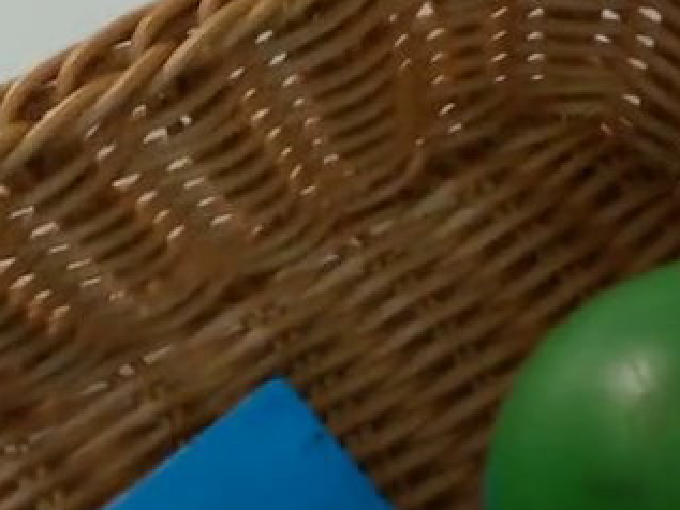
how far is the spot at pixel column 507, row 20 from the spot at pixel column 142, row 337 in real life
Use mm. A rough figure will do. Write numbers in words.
Eighty-three millimetres.

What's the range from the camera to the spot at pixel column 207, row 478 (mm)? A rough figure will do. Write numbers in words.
One hundred seventy-one millimetres.

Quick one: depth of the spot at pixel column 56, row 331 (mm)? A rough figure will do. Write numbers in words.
Two hundred seventeen millimetres.

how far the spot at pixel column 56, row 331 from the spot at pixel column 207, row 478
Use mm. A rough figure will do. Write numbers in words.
Fifty-eight millimetres.

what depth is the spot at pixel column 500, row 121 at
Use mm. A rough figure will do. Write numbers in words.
Two hundred forty-one millimetres.

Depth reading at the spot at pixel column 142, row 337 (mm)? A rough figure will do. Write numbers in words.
Two hundred twenty-nine millimetres.

